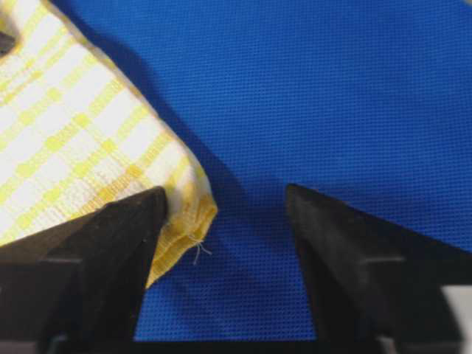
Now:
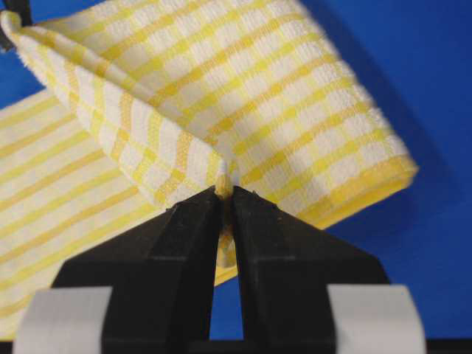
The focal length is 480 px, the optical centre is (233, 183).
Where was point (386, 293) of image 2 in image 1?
on the gripper
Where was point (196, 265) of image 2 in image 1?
on the gripper
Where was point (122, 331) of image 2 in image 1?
on the gripper
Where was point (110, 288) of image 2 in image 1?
on the gripper
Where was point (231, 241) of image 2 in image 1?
on the gripper
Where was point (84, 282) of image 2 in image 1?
on the gripper
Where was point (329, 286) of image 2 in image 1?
on the gripper
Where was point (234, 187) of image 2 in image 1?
on the gripper
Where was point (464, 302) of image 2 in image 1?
out of view
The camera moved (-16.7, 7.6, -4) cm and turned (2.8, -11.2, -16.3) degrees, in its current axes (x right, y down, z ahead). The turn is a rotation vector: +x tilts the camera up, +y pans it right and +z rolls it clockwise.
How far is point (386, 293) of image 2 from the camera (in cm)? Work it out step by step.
Same point in image 1: it moves with the camera, so can't triangulate
Depth ≈ 7.8 cm
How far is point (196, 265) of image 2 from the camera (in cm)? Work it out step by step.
Same point in image 1: it moves with the camera, so can't triangulate
Depth ≈ 9.6 cm
